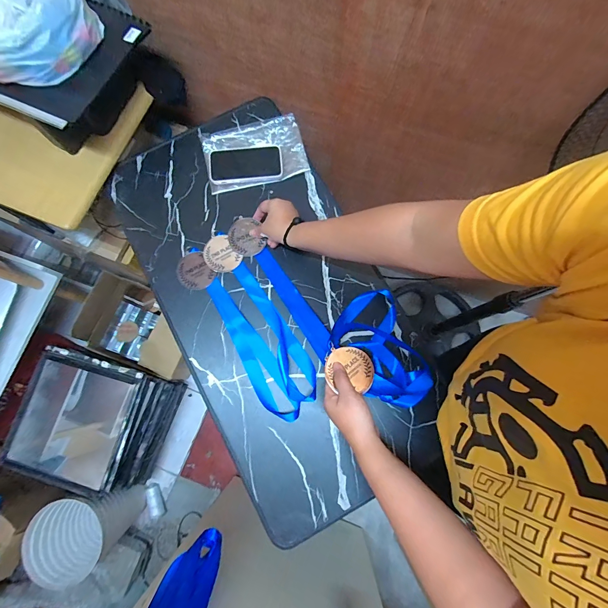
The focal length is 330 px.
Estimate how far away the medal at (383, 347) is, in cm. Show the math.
Opposite edges: (355, 297), (411, 408)
Real span across the view: about 21.2 cm
Apparent span = sqrt((411 - 355)^2 + (408 - 297)^2) = 124 px
Depth = focal length * real span / apparent span = 330 * 21.2 / 124 = 56.4 cm
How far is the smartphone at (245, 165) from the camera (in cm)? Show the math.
Opposite edges: (210, 167), (281, 161)
Real span across the view: about 14.3 cm
Apparent span = sqrt((281 - 210)^2 + (167 - 161)^2) = 71 px
Depth = focal length * real span / apparent span = 330 * 14.3 / 71 = 66.5 cm
